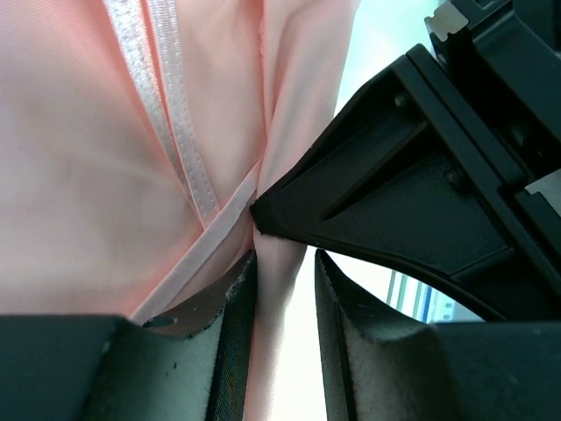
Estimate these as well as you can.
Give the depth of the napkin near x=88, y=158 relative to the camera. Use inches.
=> I'd estimate 4.1 in.
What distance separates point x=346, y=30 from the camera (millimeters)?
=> Depth: 160 mm.
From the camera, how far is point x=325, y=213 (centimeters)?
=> I'd estimate 11.8 cm.
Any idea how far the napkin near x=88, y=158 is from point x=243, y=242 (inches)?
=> About 2.7 in, straight-line.
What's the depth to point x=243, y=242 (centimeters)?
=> The camera is 14.9 cm from point x=243, y=242.
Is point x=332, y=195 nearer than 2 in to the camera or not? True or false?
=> False.
